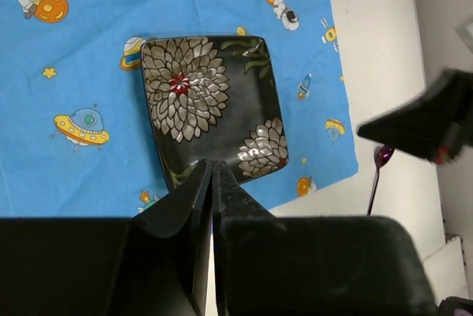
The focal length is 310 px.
* **the dark floral square plate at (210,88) L-R distance from jaws:** Left 11 millimetres
* **end effector approach distance the dark floral square plate:** 219 millimetres
